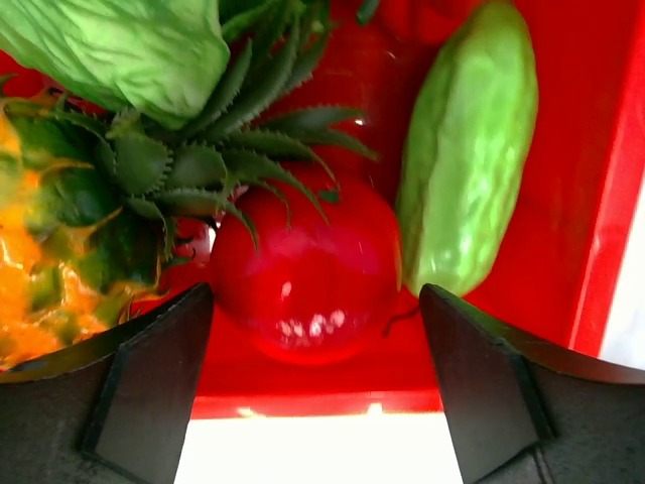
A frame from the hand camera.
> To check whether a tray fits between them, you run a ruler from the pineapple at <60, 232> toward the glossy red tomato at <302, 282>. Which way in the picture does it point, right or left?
right
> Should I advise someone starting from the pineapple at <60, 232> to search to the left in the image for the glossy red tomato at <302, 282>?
no
